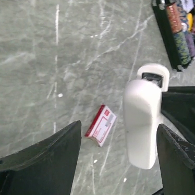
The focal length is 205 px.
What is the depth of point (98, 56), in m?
0.38
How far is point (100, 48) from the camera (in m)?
0.38
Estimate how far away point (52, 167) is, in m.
0.09
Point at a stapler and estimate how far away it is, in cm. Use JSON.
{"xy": [143, 122], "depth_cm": 16.6}
